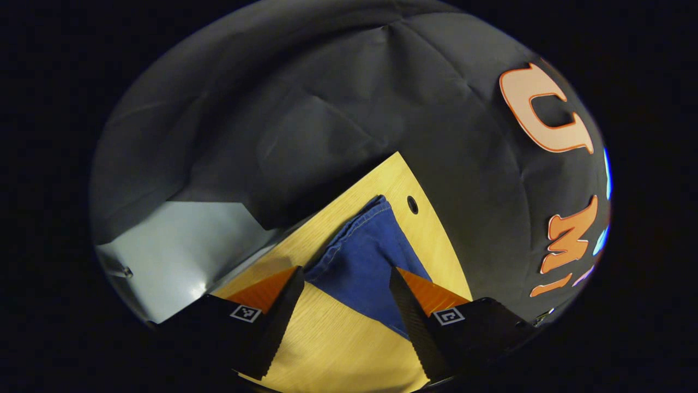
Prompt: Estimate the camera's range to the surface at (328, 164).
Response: 63 centimeters

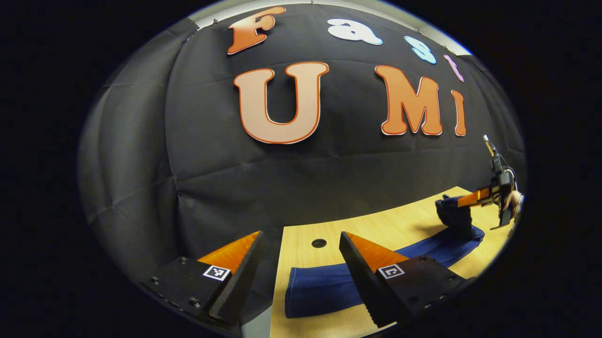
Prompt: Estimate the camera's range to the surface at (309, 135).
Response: 47 centimeters

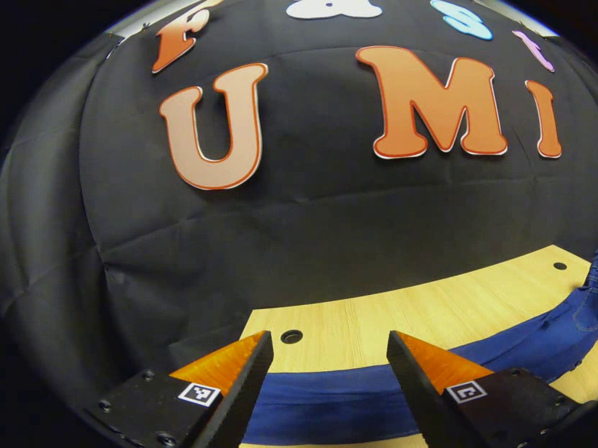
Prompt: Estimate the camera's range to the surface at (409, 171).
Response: 47 centimeters

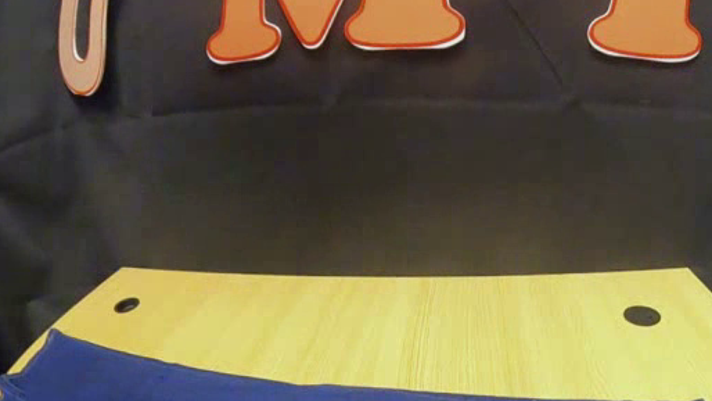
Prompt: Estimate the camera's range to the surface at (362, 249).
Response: 60 centimeters

